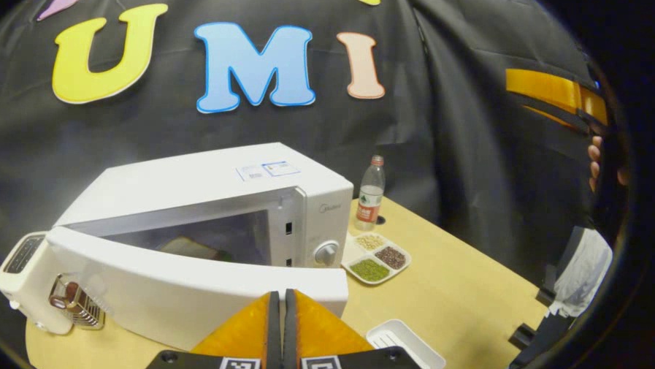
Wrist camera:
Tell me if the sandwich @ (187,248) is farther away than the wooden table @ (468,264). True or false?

false

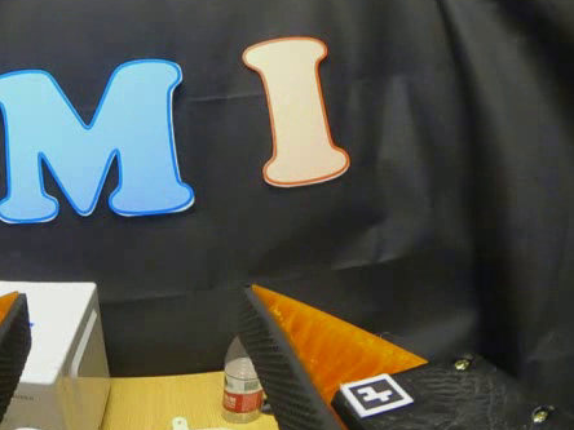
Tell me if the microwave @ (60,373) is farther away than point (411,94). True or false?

false

